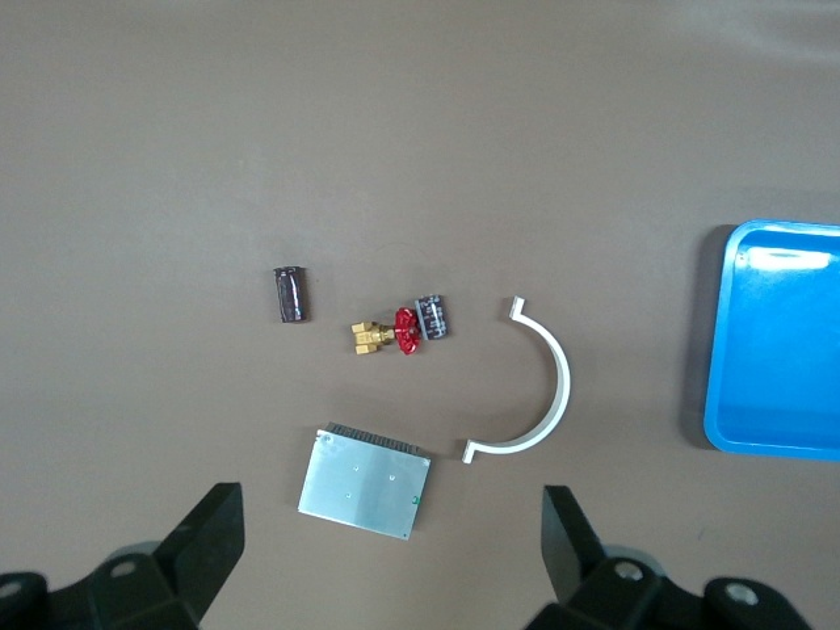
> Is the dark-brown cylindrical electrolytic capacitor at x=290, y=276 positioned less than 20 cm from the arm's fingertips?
No.
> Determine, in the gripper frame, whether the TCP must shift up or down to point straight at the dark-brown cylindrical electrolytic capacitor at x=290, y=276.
Up.
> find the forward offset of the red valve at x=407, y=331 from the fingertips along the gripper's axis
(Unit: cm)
39.1 cm.
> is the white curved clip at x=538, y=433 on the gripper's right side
Yes.
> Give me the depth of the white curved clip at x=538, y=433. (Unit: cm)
57.6 cm.
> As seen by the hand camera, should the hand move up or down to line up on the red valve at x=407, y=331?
Up.
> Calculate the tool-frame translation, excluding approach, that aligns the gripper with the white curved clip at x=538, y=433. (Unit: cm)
Right by 13.9 cm; down by 10.2 cm.
